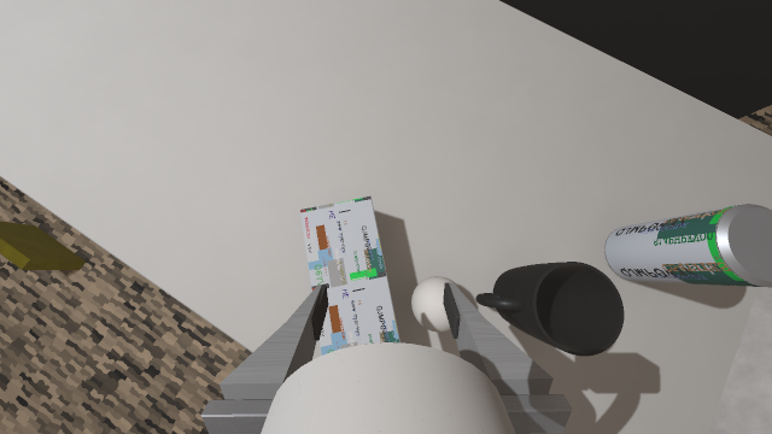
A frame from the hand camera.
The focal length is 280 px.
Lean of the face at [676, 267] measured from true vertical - 0°
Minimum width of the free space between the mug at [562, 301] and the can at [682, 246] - 2.9in
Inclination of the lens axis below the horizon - 79°
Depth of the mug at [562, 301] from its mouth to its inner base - 3.7in
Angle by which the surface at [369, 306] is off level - 0°
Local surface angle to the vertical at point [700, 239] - 0°
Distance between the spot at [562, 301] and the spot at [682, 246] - 4.4in
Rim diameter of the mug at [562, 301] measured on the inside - 2.7in
